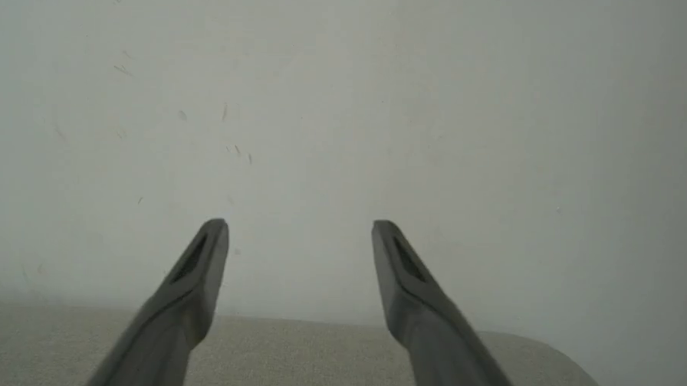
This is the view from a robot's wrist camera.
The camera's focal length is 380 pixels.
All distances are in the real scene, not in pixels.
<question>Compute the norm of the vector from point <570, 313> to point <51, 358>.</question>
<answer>Approx. 68.9 cm</answer>
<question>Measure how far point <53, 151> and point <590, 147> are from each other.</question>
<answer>Approx. 77.4 cm</answer>
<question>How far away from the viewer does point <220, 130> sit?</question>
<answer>Approx. 52.4 cm</answer>
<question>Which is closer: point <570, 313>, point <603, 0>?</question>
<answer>Point <603, 0></answer>
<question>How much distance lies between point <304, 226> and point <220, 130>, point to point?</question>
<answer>Approx. 18.7 cm</answer>
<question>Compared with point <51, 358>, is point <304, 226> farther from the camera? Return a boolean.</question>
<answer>True</answer>
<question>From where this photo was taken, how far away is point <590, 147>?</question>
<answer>Approx. 54.2 cm</answer>
